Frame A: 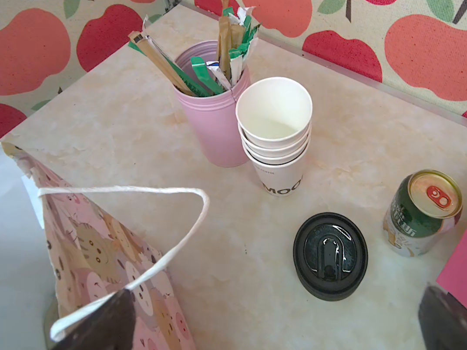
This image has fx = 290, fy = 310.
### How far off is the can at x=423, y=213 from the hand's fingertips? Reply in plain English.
The Euclidean distance from the gripper fingertips to the can at x=423, y=213 is 10.2 inches.

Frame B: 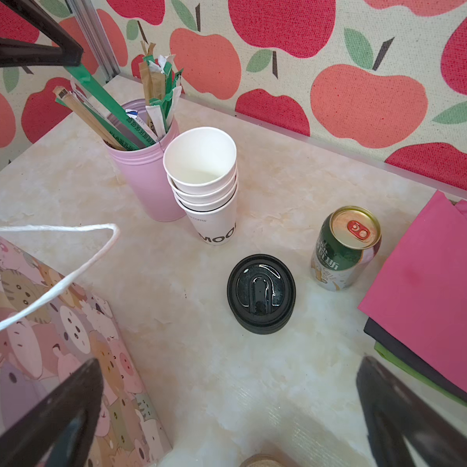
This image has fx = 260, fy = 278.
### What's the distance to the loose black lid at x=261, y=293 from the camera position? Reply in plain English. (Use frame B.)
The picture puts the loose black lid at x=261, y=293 at a depth of 12.8 inches.

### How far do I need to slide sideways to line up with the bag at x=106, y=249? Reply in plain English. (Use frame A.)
To be in line with the bag at x=106, y=249, the fingertips should slide 5.5 inches to the left.

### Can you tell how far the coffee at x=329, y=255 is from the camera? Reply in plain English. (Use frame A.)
The coffee at x=329, y=255 has a depth from the camera of 13.3 inches.

